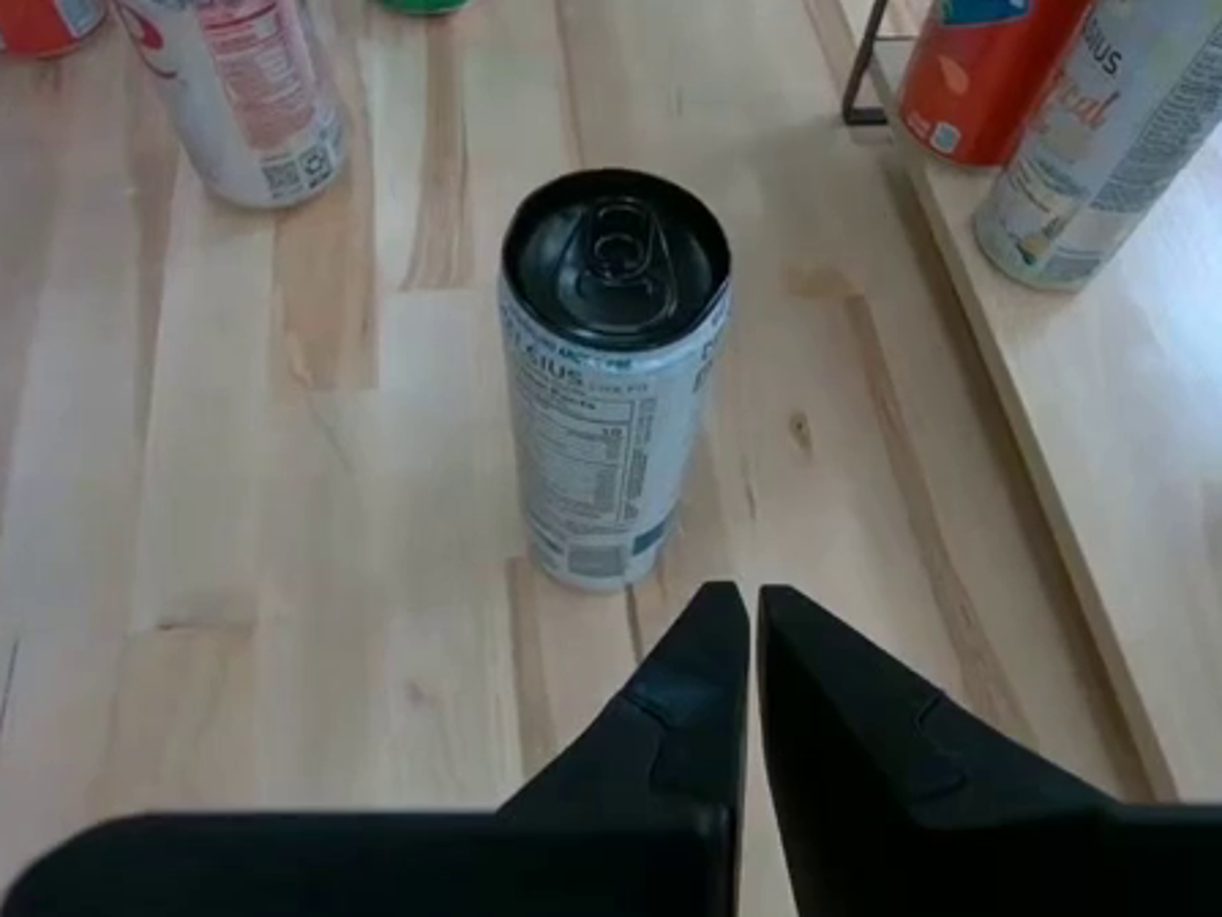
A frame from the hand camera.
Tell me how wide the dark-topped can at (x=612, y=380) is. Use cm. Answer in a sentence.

That'd be about 5.1cm.

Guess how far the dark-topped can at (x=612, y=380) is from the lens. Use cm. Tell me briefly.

Around 20.7cm.

